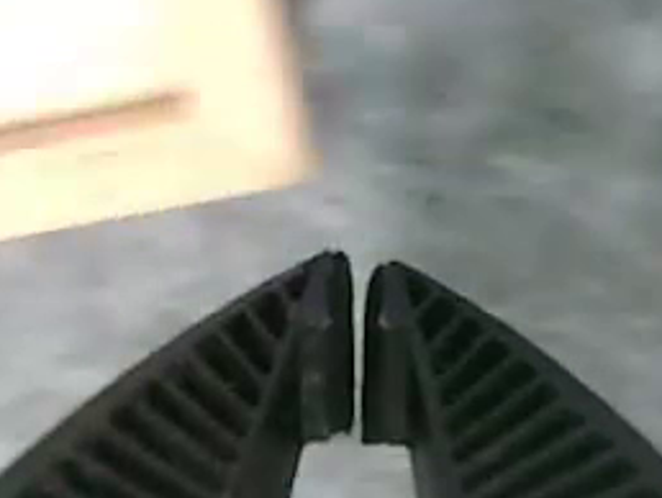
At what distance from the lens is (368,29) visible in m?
0.13

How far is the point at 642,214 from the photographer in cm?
13.6

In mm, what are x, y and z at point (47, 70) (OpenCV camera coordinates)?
(-32, -20, 131)

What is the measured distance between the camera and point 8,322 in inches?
5.64

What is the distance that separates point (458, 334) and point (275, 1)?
1.68 inches

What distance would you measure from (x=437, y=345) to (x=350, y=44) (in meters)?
0.04

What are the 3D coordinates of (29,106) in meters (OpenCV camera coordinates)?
(-0.034, -0.016, 0.132)

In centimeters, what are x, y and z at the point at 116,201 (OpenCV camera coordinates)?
(-2.3, -0.5, 12.7)

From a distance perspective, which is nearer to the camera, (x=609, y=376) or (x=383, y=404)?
(x=383, y=404)

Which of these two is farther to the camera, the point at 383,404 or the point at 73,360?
the point at 73,360

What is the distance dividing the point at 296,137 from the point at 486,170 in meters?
0.02

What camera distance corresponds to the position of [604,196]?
0.443 ft

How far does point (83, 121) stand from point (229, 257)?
24 mm

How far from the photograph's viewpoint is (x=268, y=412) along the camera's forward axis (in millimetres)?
107

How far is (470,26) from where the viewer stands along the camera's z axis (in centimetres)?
12.9

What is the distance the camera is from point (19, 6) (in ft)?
0.42

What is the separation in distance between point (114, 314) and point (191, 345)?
0.111 feet

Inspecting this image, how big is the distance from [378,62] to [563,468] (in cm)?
5.2

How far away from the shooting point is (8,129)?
5.16 inches

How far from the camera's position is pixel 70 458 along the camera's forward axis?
98 millimetres
